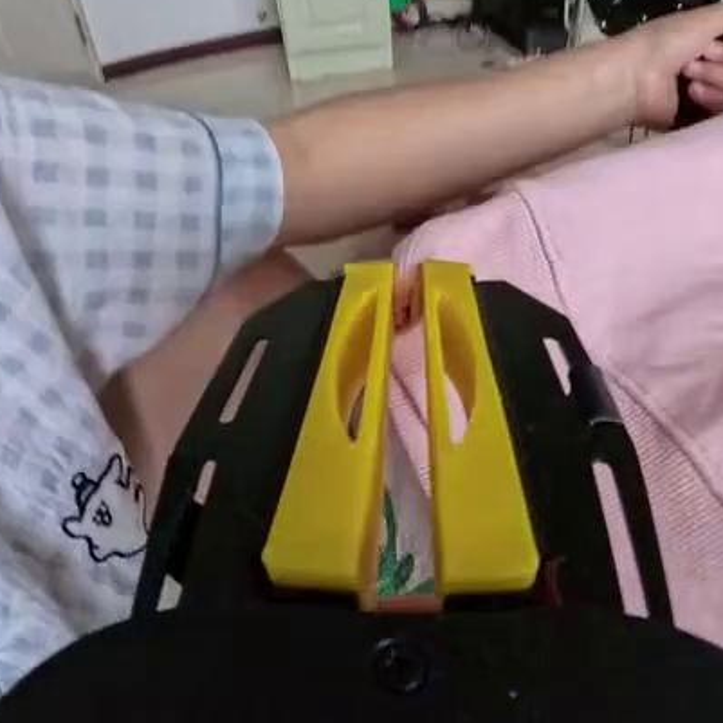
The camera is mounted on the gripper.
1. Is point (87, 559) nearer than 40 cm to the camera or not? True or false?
true
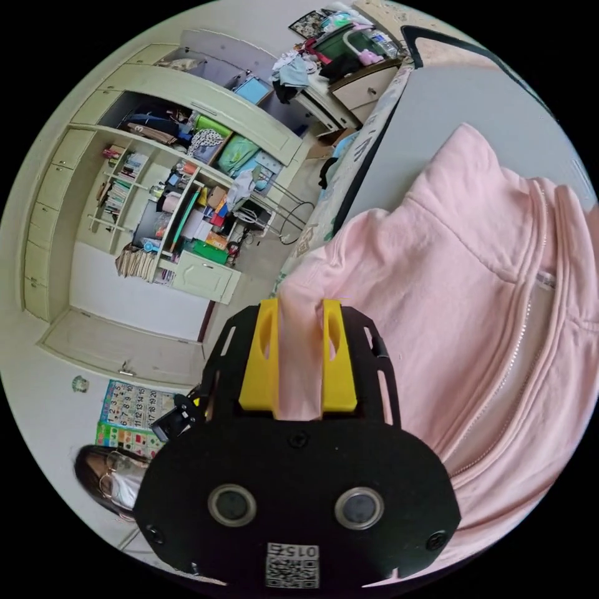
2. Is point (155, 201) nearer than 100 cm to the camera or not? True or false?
false
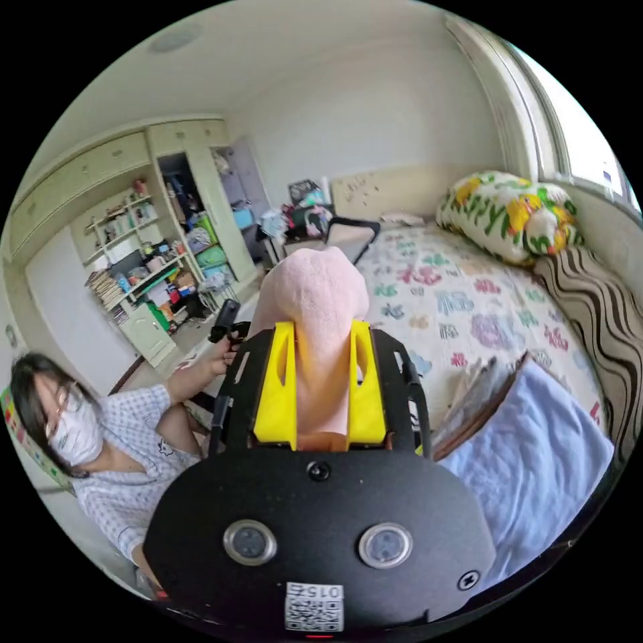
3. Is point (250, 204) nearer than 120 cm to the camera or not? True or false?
false
